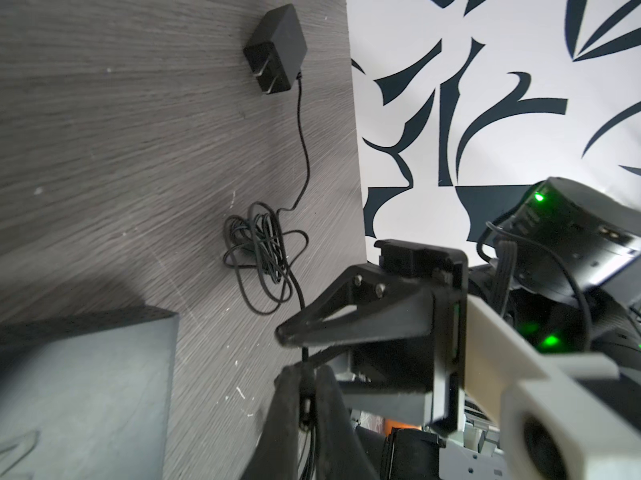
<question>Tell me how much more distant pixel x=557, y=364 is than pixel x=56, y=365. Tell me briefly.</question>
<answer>The distance from the camera to pixel x=557, y=364 exceeds that to pixel x=56, y=365 by 2.6 cm.</answer>
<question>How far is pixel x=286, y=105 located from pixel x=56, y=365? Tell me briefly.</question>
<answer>The direct distance between pixel x=286, y=105 and pixel x=56, y=365 works out to 22.9 cm.</answer>
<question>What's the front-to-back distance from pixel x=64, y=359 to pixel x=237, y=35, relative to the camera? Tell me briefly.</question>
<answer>Relative to the camera, pixel x=237, y=35 is deeper than pixel x=64, y=359 by 9.7 cm.</answer>
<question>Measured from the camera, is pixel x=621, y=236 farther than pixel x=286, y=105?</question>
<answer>No</answer>
